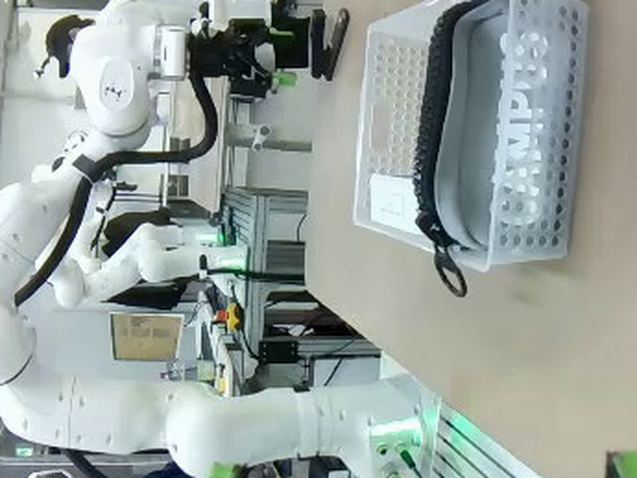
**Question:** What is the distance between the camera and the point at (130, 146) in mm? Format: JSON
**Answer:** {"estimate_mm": 1011}

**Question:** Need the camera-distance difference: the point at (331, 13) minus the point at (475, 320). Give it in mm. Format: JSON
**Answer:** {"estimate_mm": 491}

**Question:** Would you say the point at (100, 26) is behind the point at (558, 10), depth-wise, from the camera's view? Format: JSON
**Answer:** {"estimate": true}

